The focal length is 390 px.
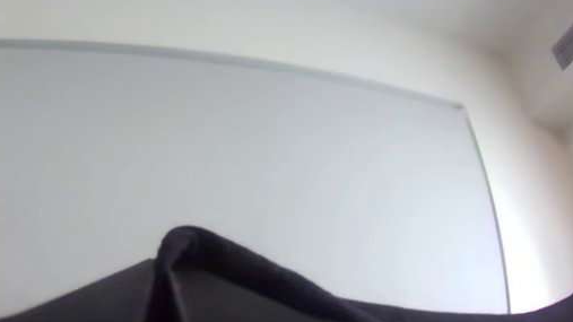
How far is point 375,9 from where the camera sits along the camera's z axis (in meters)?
1.45

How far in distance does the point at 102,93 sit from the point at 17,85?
0.24 m

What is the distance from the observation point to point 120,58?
3.268 feet

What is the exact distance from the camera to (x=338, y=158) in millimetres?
1105

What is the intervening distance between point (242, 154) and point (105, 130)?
351 millimetres

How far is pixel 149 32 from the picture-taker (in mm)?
1056

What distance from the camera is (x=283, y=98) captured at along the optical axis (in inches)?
44.54

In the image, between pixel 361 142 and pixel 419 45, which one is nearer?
pixel 361 142

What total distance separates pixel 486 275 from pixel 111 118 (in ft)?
4.12

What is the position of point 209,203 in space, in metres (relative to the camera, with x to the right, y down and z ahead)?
(-0.179, 0.101, 0.898)

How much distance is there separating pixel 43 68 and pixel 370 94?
101.8 centimetres

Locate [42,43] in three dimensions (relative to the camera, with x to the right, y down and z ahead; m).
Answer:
(-0.674, -0.351, 0.917)

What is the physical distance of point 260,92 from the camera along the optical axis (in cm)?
111.3

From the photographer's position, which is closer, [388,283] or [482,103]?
[388,283]

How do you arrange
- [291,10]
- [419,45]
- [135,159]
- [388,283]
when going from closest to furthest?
[135,159] → [388,283] → [291,10] → [419,45]

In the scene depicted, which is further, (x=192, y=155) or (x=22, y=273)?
(x=192, y=155)

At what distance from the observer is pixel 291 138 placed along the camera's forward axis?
107.4cm

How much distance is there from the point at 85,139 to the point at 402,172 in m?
0.92

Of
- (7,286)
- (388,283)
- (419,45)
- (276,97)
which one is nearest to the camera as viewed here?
(7,286)

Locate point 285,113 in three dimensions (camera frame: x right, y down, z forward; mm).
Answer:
(-1, -133, 1109)

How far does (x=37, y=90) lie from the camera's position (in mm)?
855

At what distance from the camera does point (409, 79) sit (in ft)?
4.55

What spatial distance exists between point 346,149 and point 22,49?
3.240 ft
